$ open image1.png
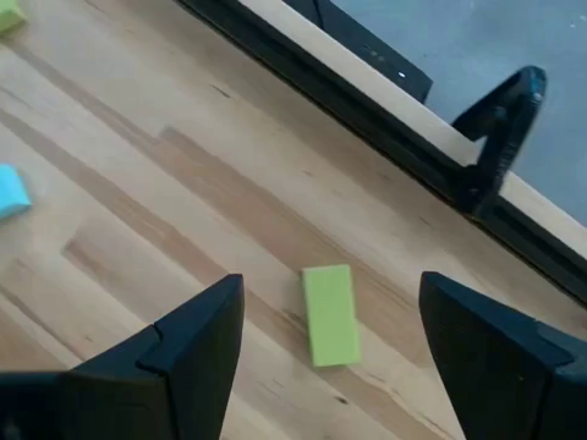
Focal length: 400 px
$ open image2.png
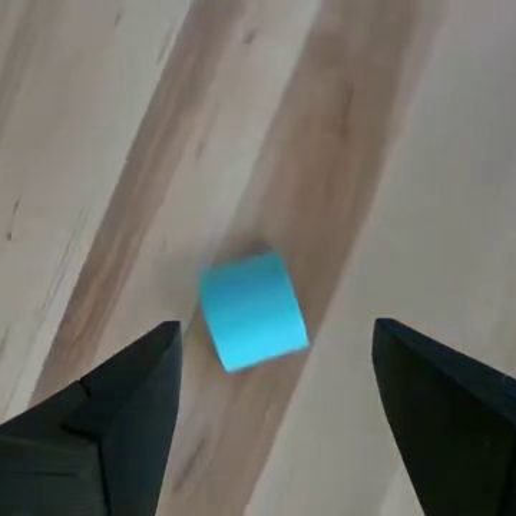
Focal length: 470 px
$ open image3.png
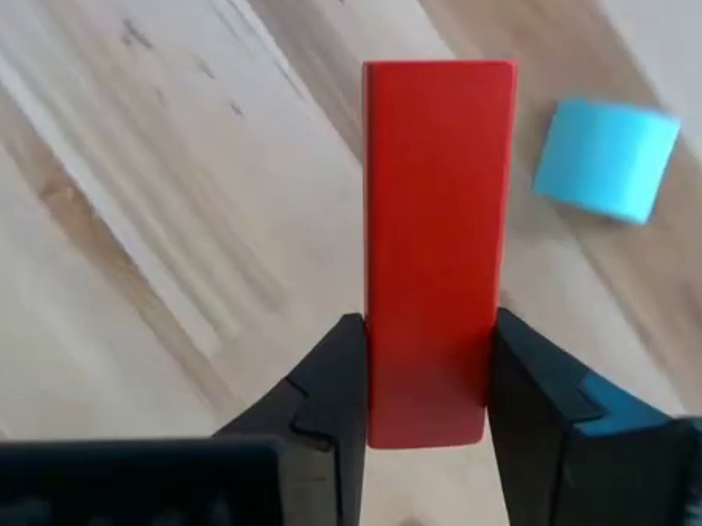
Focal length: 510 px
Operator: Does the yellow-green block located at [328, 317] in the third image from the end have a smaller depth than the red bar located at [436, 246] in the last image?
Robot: No.
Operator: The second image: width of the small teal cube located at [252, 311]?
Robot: Roughly 3.1 cm.
